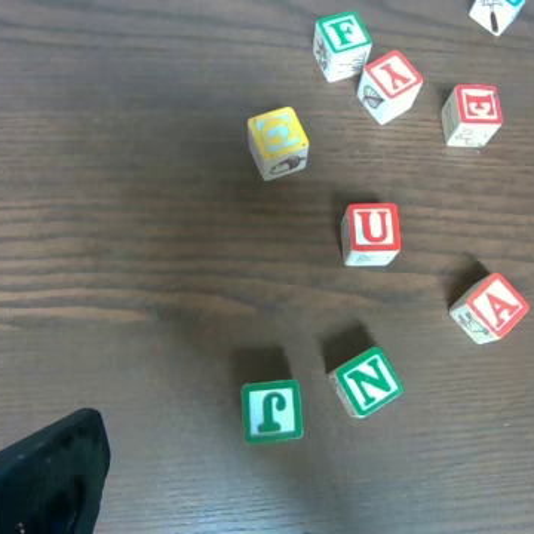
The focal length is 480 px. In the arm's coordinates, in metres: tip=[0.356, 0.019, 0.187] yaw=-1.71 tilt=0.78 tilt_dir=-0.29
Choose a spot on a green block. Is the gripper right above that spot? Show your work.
Green block: at (270, 398)
Going straight down, the gripper lands at: (289, 429)
Offset right in the image ≈ -0.010 m
Offset up in the image ≈ 0.016 m
Image right, in the arm's axes = (cos(yaw), sin(yaw)) = (cos(-1.71), sin(-1.71)) = (-0.139, -0.990)
Image up, in the arm's axes = (-sin(yaw), cos(yaw)) = (0.990, -0.139)
Move = offset right × image right + offset up × image up = -0.010 × (-0.139, -0.990) + 0.016 × (0.990, -0.139) = (0.017, 0.008) m
Target = tip + move = (0.356, 0.019) + (0.017, 0.008) = (0.373, 0.027) m
Distance to move = √(0.017² + 0.008²) = 0.019 m
Lined up (within 0.02 m)? 0.019 < 0.02, so yes
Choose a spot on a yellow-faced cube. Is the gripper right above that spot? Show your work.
Yellow-faced cube: at (273, 128)
Going straight down, the gripper lands at: (289, 429)
Offset right in the image ≈ -0.018 m
Offset up in the image ≈ 0.176 m
Image right, in the arm's axes = (cos(yaw), sin(yaw)) = (cos(-1.71), sin(-1.71)) = (-0.139, -0.990)
Image up, in the arm's axes = (-sin(yaw), cos(yaw)) = (0.990, -0.139)
Move = offset right × image right + offset up × image up = -0.018 × (-0.139, -0.990) + 0.176 × (0.990, -0.139) = (0.177, -0.007) m
Target = tip + move = (0.356, 0.019) + (0.177, -0.007) = (0.533, 0.012) m
Distance to move = √(0.177² + (-0.007)²) = 0.177 m
Lined up (within 0.02 m)? 0.177 ≥ 0.02, so no
